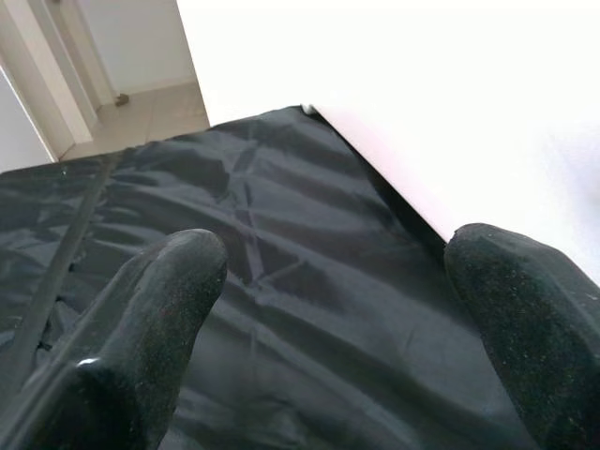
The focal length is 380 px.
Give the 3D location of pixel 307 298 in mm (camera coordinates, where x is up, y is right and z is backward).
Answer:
(-44, 0, -220)

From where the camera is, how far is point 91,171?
1.356 feet

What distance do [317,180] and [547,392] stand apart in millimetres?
284

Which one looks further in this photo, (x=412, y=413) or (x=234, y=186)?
(x=234, y=186)

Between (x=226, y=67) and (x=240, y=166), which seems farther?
(x=226, y=67)

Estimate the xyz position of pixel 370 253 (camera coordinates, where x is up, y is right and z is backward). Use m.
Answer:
(-0.021, 0.042, -0.248)

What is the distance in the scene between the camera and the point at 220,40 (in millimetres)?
466

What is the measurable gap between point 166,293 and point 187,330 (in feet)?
0.044

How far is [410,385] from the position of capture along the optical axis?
17.0cm

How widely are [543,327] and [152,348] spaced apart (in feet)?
0.216

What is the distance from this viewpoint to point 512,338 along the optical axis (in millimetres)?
73

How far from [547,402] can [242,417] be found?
0.134 metres

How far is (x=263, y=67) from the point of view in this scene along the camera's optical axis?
1.608ft

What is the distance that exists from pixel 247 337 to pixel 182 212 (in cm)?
15.2

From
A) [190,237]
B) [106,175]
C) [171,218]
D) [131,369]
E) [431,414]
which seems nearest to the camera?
[131,369]

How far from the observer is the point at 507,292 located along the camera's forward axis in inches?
2.93

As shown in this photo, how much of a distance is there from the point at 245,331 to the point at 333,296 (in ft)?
0.175

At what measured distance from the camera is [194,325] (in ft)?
0.268

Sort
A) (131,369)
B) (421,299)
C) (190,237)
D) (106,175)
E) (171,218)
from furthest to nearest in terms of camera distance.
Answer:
(106,175) > (171,218) > (421,299) > (190,237) > (131,369)

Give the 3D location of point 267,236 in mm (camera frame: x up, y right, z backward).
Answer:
(-11, -28, -275)

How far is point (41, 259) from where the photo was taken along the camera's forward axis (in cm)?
27.8

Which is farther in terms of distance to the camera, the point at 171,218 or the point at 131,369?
the point at 171,218

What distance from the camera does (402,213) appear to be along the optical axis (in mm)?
284
